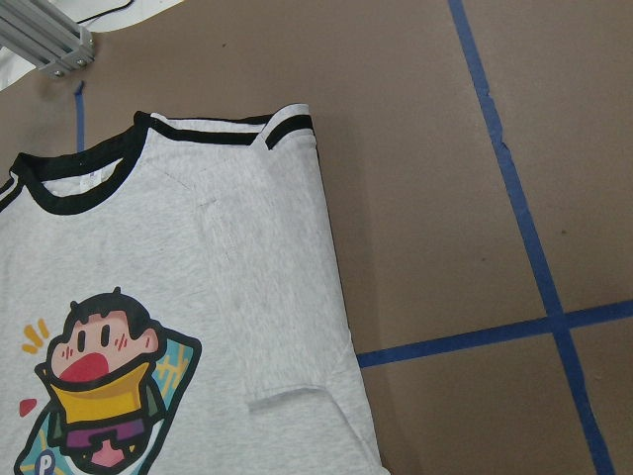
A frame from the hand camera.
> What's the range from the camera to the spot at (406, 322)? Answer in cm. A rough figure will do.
33
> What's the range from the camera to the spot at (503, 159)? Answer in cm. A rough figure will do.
34
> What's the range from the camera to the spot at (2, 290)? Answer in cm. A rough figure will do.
48
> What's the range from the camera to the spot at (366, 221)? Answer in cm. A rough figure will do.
36
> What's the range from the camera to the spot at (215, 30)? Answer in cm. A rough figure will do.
47
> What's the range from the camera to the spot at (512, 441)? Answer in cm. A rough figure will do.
29
